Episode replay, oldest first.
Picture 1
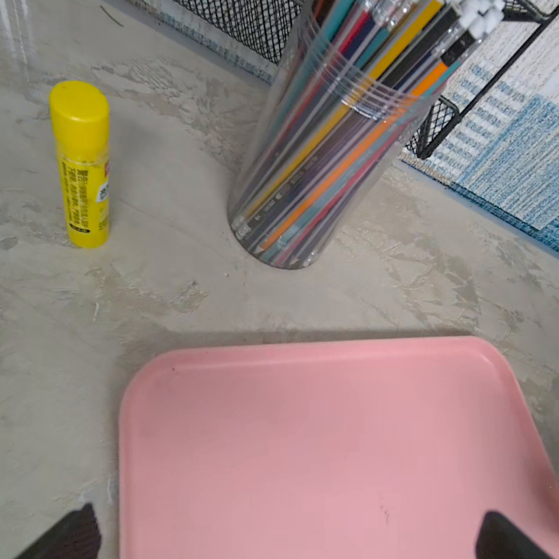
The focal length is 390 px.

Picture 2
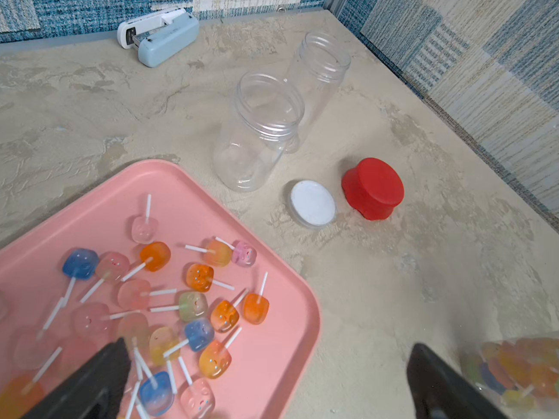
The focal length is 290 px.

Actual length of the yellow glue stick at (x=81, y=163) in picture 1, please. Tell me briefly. Roughly 9.3 cm at its longest.
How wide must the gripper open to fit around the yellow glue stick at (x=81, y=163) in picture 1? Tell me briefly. Best guess: 2.4 cm.
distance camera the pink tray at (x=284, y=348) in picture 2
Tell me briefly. Its depth is about 24.0 cm.
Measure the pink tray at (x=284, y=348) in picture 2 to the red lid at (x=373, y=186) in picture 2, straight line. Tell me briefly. Close to 19.2 cm.
